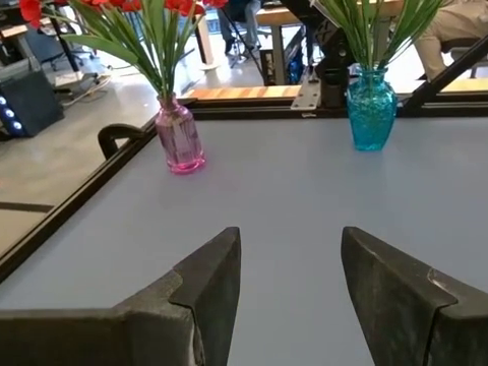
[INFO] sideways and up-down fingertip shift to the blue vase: right by 148 mm, up by 17 mm
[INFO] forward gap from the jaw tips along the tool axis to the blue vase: 394 mm
